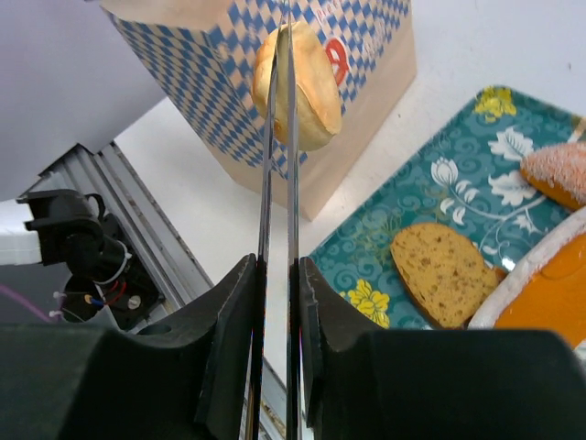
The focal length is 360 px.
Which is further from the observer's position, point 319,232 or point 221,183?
point 221,183

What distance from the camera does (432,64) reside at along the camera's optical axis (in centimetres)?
52.6

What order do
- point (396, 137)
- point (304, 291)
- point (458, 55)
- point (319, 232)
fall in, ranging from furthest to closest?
point (458, 55), point (396, 137), point (319, 232), point (304, 291)

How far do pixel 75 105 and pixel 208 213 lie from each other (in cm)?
35.3

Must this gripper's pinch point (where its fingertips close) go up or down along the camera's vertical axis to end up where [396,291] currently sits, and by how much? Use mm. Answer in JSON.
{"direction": "down", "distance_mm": 56}

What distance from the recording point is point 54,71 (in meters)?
0.589

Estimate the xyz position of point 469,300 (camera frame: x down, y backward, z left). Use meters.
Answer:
(0.072, -0.341, -0.169)

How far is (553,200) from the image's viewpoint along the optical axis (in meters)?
0.384

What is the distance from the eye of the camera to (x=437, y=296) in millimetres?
350

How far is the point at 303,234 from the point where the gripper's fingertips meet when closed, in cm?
31.2

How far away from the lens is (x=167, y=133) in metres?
0.638

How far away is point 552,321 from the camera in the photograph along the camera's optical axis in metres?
0.297

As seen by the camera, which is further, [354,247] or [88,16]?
[88,16]

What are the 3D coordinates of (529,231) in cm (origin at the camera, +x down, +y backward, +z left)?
(0.6, -37.7, -25.1)

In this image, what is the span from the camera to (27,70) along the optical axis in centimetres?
56.4

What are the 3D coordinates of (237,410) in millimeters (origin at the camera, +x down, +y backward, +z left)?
(44, -86, 13)

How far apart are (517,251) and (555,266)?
2.85 inches

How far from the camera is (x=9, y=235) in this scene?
0.369 meters

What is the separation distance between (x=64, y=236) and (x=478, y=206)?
1.553ft

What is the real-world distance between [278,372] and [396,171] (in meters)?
0.274

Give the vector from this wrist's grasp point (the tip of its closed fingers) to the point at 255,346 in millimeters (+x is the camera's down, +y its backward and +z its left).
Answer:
(24, 28, 7)

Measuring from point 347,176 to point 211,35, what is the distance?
11.24 inches

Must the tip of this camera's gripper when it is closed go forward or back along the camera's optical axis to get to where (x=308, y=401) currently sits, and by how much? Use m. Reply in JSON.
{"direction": "back", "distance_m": 0.089}

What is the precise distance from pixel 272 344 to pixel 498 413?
398 mm

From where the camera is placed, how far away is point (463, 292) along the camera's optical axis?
1.134 ft

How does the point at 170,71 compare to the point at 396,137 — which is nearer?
the point at 170,71

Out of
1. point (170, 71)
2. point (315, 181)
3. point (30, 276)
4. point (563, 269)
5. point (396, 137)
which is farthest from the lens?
point (30, 276)
